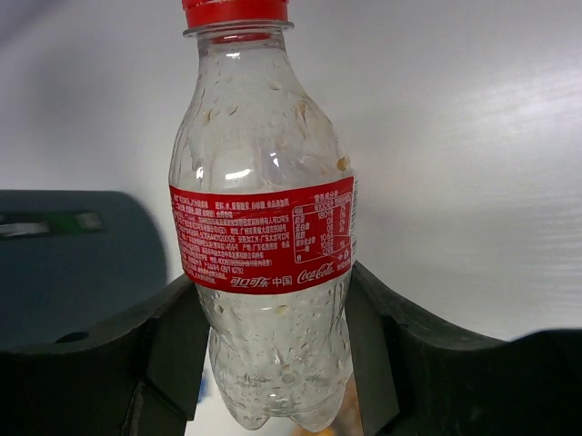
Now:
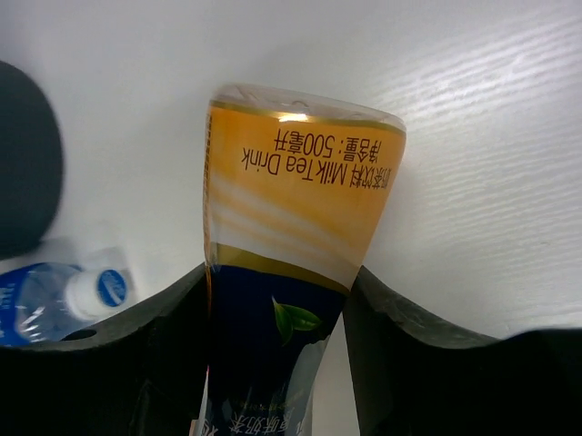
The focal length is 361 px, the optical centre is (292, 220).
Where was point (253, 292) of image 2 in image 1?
moved
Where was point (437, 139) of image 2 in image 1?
hidden
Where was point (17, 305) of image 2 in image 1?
hidden
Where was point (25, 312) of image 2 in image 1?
hidden
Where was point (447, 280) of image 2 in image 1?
out of view
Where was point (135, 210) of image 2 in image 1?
hidden
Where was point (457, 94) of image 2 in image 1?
hidden
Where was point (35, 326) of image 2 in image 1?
hidden
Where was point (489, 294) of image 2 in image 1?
out of view
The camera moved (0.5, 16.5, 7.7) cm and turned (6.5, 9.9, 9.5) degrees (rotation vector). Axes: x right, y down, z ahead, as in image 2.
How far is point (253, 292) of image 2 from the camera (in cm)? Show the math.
Same point in image 1: it moved, so can't triangulate
Depth by eye ≈ 10.7 cm
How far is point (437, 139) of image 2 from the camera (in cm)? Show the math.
Same point in image 1: hidden, so can't triangulate
Depth by eye ≈ 17.5 cm
